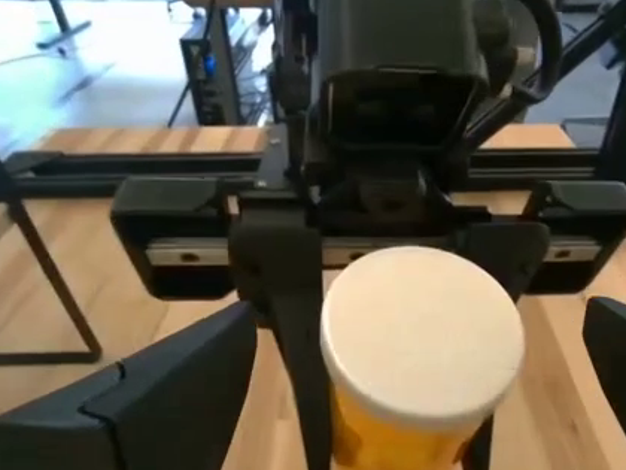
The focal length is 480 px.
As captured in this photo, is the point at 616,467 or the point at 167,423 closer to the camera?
the point at 167,423

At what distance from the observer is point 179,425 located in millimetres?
77

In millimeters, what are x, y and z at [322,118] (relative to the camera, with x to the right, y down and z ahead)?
(4, -36, 151)

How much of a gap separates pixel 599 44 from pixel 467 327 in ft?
1.562

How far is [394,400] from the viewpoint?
88mm

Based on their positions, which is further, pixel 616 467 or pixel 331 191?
pixel 616 467

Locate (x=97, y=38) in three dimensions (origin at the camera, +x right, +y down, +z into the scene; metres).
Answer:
(-1.655, -1.532, 3.988)

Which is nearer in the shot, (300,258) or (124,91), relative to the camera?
(300,258)

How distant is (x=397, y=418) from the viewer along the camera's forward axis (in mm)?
87

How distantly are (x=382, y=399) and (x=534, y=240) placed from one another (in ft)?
0.309

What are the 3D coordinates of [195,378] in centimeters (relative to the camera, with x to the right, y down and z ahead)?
(-1.9, 2.3, 8.1)

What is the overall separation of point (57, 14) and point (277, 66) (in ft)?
13.613

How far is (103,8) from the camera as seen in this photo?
4251 mm

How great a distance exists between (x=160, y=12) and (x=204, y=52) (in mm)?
2243

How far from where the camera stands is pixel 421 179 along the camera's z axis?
167 millimetres

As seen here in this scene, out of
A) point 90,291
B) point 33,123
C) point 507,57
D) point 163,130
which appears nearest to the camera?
point 507,57

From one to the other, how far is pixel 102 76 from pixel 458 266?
3686mm

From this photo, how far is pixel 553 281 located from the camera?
18.7 centimetres

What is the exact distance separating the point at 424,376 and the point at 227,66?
6.178 ft

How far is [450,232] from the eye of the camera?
176 mm

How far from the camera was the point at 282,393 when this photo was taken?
36.2 cm

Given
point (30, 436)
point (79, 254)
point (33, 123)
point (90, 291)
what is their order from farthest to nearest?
point (33, 123)
point (79, 254)
point (90, 291)
point (30, 436)

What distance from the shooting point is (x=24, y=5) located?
13.804 feet
